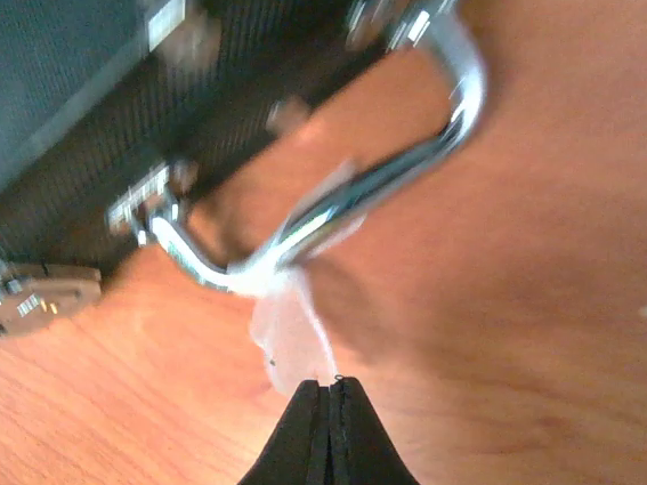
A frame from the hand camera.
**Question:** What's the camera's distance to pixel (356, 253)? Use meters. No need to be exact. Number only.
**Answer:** 0.14

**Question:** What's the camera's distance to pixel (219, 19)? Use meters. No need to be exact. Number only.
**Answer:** 0.10

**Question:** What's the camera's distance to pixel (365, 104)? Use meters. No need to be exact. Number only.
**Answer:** 0.14

